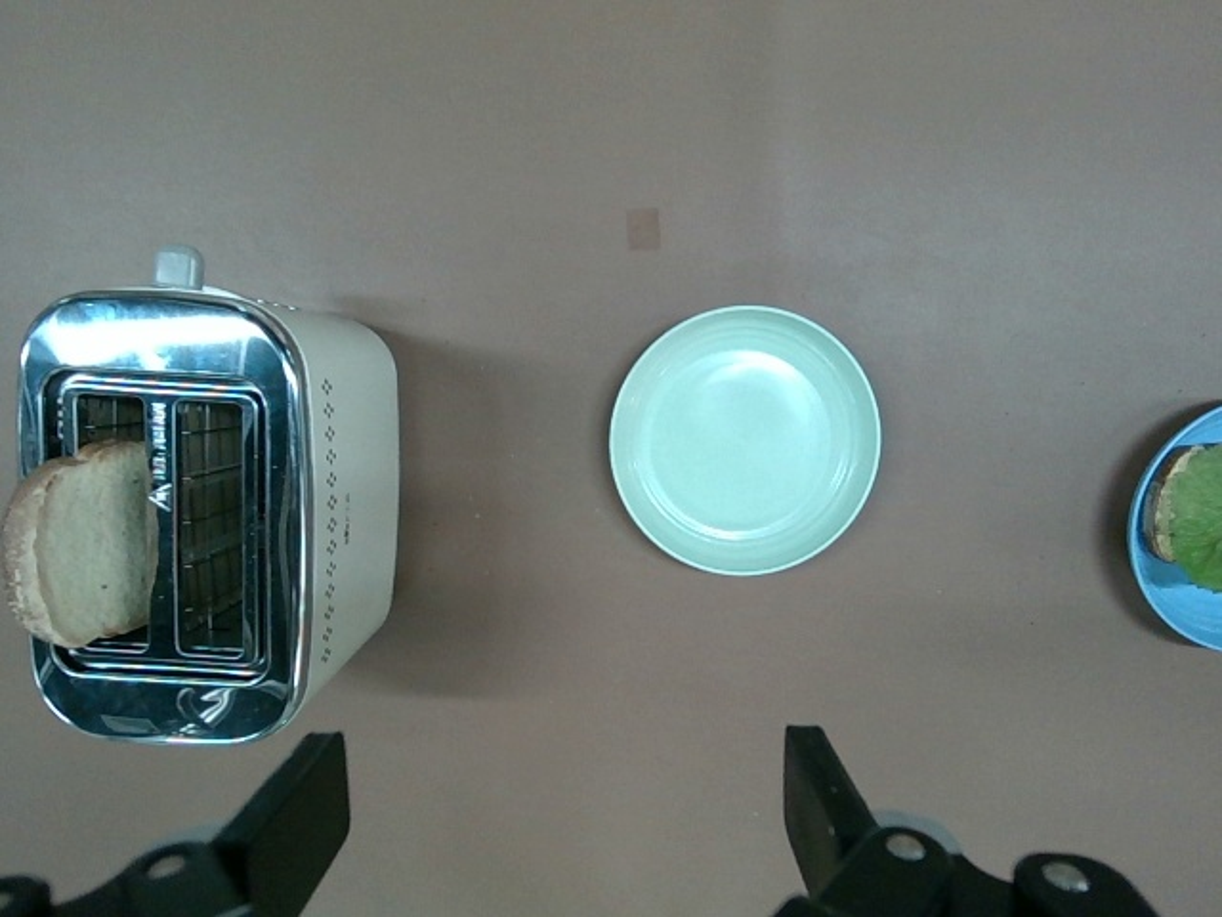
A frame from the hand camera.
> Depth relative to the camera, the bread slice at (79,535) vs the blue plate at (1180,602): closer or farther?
closer
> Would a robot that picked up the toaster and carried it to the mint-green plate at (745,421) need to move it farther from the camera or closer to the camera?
farther
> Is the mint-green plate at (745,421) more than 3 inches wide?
yes
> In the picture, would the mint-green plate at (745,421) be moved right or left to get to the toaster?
left
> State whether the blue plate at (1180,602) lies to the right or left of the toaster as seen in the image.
right
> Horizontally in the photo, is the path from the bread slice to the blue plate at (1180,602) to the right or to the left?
right
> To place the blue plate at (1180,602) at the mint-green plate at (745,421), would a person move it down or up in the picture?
up
